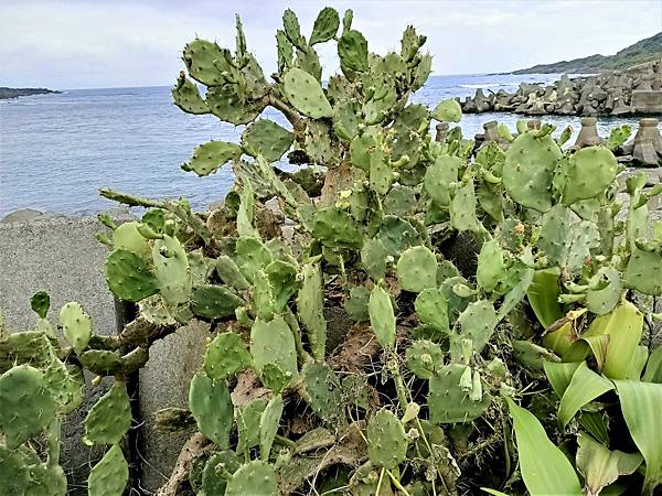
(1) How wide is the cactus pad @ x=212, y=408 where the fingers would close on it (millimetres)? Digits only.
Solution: 104
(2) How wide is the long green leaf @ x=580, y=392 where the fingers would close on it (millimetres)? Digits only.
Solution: 73
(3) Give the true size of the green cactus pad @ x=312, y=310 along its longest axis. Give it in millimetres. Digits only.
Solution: 263
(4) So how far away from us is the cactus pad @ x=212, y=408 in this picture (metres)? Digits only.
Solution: 2.734
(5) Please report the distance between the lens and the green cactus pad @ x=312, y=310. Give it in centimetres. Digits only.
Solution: 285.0
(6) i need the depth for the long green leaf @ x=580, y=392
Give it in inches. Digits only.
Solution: 110.6
